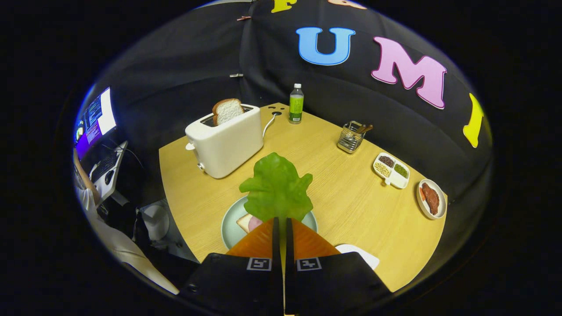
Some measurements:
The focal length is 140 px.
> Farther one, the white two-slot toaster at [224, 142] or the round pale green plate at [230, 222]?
white two-slot toaster
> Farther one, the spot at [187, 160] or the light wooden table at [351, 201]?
spot at [187, 160]
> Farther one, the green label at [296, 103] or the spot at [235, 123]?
green label at [296, 103]
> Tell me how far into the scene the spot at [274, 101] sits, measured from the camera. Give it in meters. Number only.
0.88
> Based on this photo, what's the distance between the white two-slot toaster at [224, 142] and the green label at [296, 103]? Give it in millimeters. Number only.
394
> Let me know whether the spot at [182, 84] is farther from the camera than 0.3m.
Yes.
